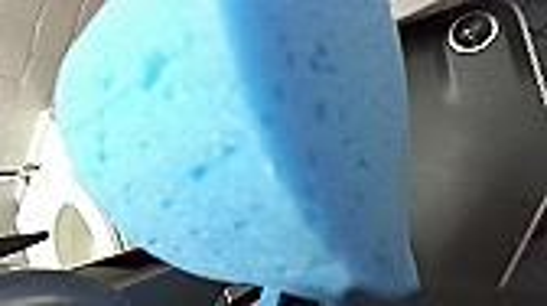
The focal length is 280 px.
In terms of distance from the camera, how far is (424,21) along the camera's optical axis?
40.2 cm

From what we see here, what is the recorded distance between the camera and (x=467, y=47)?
0.369 metres

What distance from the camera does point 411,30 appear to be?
0.411 meters

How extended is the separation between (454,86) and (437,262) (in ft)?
0.764

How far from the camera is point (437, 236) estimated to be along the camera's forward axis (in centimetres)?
37.2

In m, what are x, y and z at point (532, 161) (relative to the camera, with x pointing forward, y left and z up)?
(0.327, -0.309, -0.006)

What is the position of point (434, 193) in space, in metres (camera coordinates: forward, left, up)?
(0.376, -0.224, -0.051)

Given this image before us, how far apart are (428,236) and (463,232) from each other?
0.041 metres

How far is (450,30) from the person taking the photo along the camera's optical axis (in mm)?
381

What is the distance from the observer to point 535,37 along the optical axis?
1.177 ft

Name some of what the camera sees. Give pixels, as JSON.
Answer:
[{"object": "bright blue sponge", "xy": [239, 154]}, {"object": "white toilet", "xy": [70, 216]}]

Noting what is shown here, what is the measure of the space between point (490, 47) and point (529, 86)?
66mm

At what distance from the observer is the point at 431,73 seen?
1.286 feet

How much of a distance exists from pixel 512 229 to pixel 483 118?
0.136m

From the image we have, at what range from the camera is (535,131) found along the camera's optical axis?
1.075 ft
